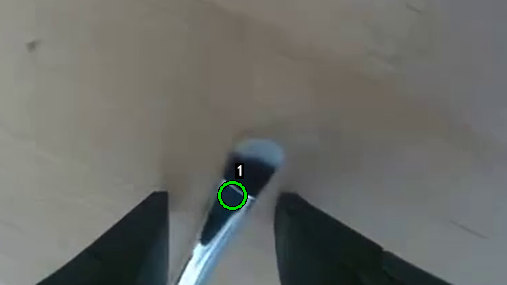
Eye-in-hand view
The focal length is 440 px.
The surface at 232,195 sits 4.2 inches from the camera.
